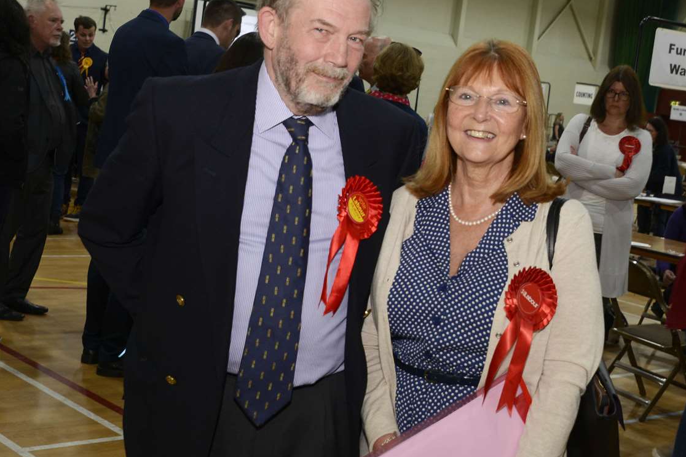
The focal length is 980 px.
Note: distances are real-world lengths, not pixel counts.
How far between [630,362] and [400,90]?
278 centimetres

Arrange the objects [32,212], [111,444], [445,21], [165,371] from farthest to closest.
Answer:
[445,21] > [32,212] > [111,444] > [165,371]

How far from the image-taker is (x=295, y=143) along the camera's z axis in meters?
1.90

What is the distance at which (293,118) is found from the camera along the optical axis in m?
1.92

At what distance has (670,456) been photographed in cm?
465

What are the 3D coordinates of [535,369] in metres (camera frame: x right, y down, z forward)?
(0.38, 0.28, 1.94)

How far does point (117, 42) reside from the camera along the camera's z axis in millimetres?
4717

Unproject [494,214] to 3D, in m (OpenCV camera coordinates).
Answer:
(0.32, -0.03, 2.04)

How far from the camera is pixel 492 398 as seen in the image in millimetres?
1889

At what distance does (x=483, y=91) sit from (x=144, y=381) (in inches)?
34.9

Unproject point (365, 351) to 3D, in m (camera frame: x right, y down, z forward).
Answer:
(0.05, 0.26, 2.11)

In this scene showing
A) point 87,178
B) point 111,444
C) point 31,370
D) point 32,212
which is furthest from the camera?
point 87,178

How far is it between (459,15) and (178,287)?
59.0 feet

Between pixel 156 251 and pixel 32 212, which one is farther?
pixel 32 212

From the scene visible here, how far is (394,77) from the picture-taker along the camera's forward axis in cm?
450

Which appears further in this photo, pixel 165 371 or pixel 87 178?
pixel 87 178

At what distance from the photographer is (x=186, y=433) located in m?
1.83

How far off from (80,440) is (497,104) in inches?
110

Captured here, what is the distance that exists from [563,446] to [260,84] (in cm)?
92

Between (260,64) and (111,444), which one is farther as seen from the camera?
(111,444)

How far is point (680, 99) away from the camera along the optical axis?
22.1 meters

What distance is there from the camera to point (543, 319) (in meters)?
1.86

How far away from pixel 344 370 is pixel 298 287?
23 centimetres
